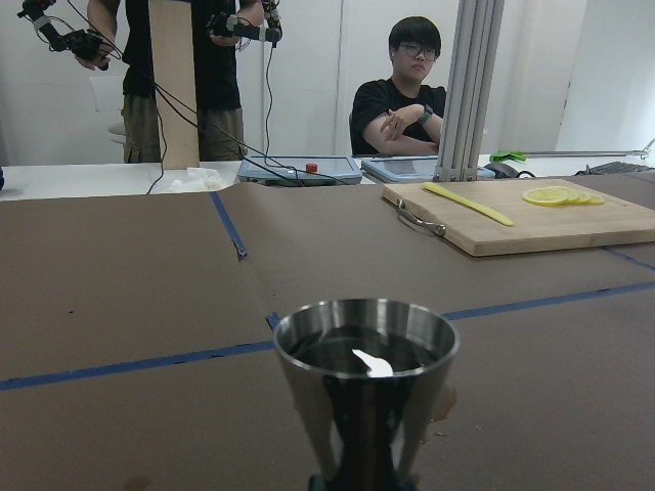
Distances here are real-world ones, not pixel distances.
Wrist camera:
Any idea how far pixel (590, 205) is from pixel (354, 165)? A rough figure will do. Tell me briefly. Answer: Just about 665 millimeters.
Any idea how far pixel (221, 120) is from pixel (455, 280)? A rough figure will do. Tell me briefly. Answer: Just about 1333 millimeters.
Any idea how far pixel (269, 389) is from pixel (578, 475)? A rough figure will do. Tell me briefly. Answer: Just about 172 millimeters.
what depth is pixel (455, 280) at
A rough figure will do. Tell me briefly. Answer: Estimated at 445 millimeters.
What's the camera's distance to pixel (60, 284)? A rough figure will do. Tell me briefly. Answer: 401 millimeters, roughly.
Depth of pixel (221, 120) from the viewer? A rough figure will do. Tell me briefly. Answer: Pixel (221, 120) sits about 1601 millimeters away.
Checking: how far is pixel (354, 165) from my camera right now? A rough figure will do. Tell me briefly. Answer: The camera is 1224 millimeters from pixel (354, 165).
What is the distance between the camera and pixel (590, 205)? A rough figure will do. Tell me briefly. Answer: I'd estimate 645 millimeters.
